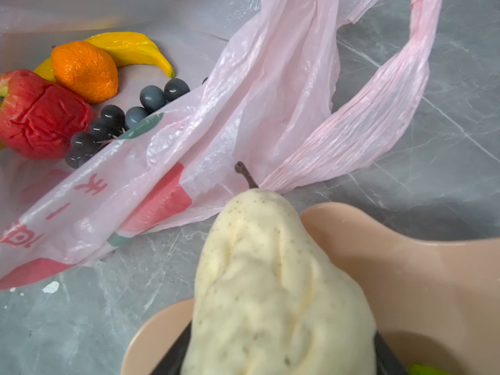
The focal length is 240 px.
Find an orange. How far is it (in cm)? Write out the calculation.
Location: (84, 67)
Edges: (72, 90), (100, 48)
Size in pixels = sqrt((100 - 72)^2 + (90 - 48)^2) = 50 px
Real size ≈ 4.6 cm
Depth = focal length * real size / size in pixels = 240 * 4.6 / 50 = 22.1 cm
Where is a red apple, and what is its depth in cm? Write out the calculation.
Location: (31, 112)
Edges: (8, 146), (48, 80)
Size in pixels = sqrt((48 - 8)^2 + (146 - 80)^2) = 77 px
Real size ≈ 6.1 cm
Depth = focal length * real size / size in pixels = 240 * 6.1 / 77 = 19.0 cm
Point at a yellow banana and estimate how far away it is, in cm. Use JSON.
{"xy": [130, 47], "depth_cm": 25.5}
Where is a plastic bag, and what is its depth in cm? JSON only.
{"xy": [48, 207], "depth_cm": 11.5}
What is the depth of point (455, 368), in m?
0.122
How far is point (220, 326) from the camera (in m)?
0.065
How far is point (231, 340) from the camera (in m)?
0.063
